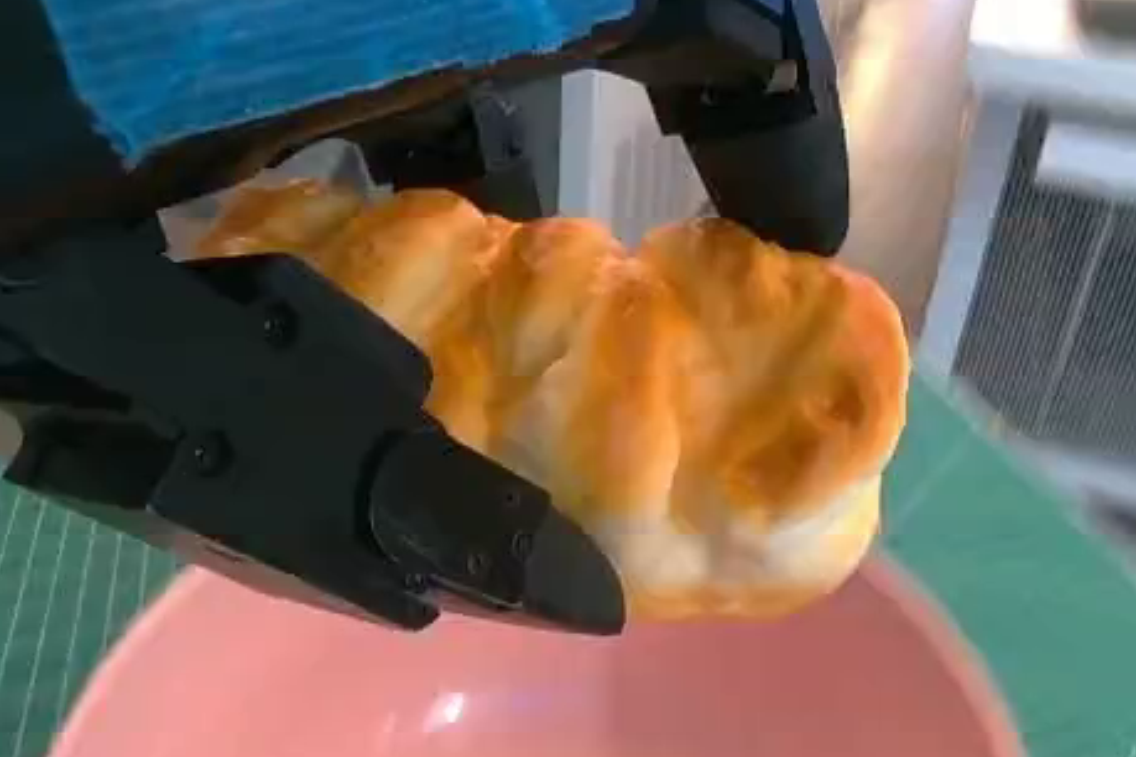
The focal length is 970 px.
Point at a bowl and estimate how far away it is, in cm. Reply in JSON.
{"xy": [256, 743], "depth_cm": 23.6}
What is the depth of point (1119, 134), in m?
0.896
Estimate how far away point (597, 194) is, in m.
1.535
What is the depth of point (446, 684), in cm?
27.7
